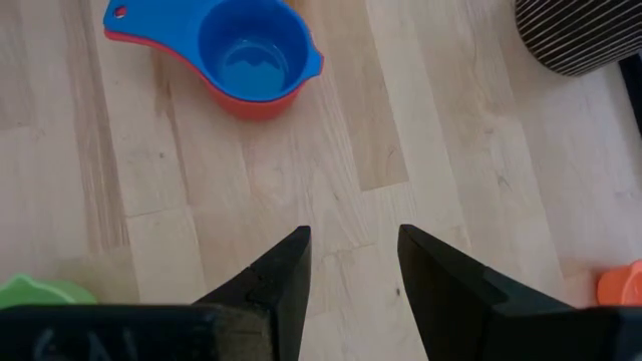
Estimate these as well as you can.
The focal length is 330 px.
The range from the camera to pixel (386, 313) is 27.4 cm.
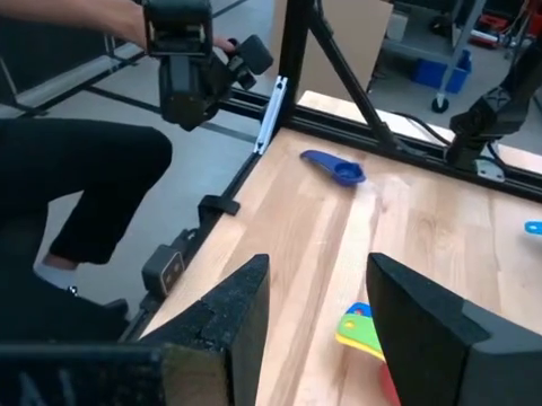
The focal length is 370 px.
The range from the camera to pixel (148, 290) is 44.4 cm.
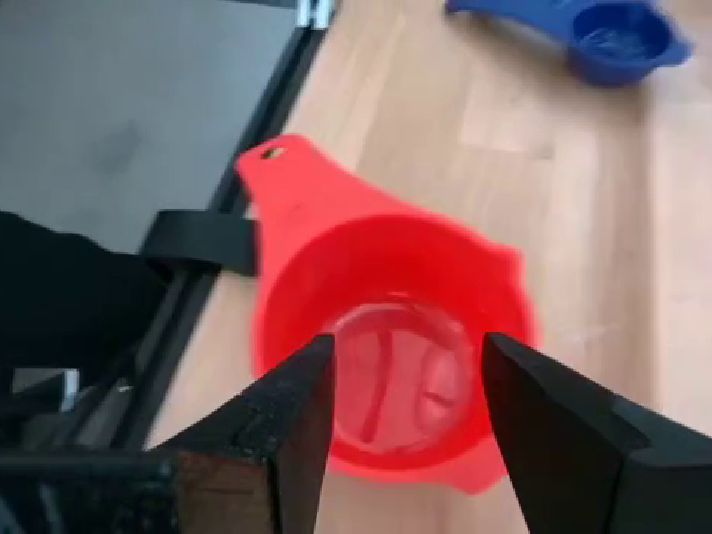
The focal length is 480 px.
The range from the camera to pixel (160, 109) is 147.8 cm.
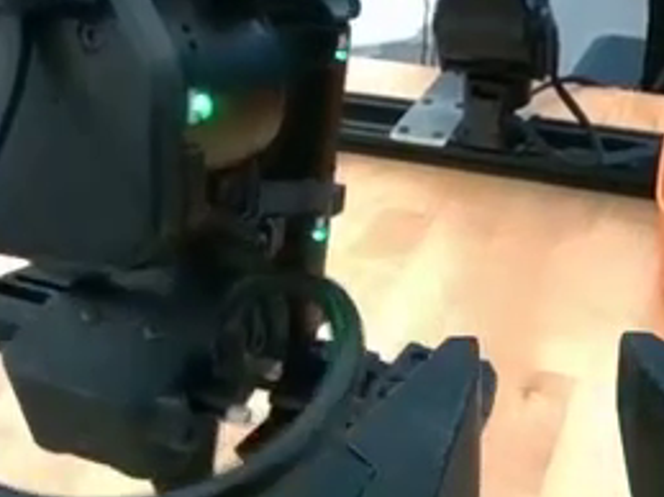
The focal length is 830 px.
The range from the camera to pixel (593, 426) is 45.3 cm.
